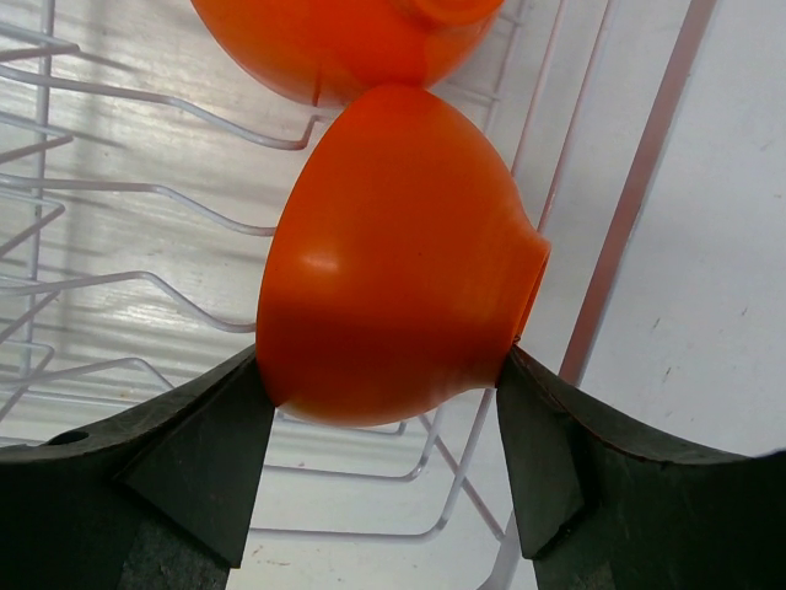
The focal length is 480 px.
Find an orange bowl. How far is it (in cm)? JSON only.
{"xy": [408, 258], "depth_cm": 11.4}
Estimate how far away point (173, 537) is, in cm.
8.3
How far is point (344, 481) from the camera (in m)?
0.274
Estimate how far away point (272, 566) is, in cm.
28.0
